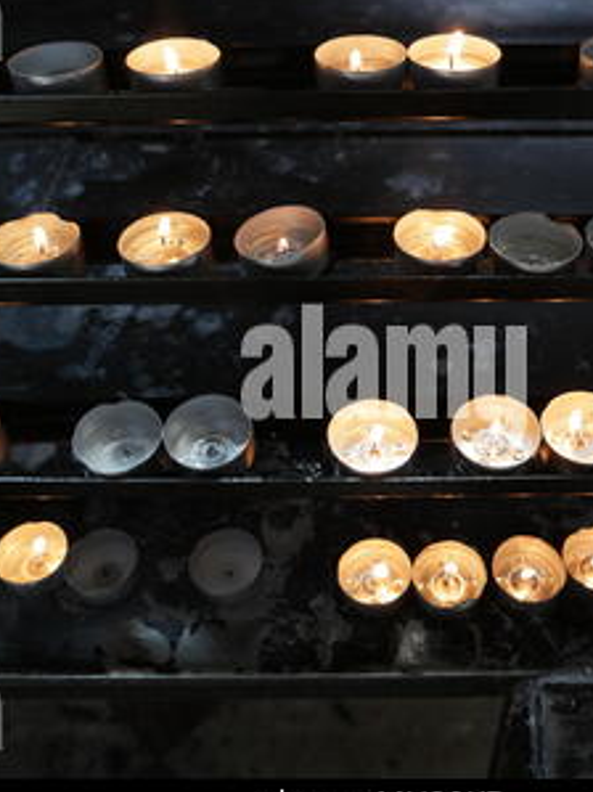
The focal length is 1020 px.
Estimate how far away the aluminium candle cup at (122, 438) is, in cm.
47.5
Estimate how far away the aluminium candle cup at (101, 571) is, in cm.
49.1
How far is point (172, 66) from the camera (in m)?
0.41
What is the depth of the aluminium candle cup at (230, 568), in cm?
49.2
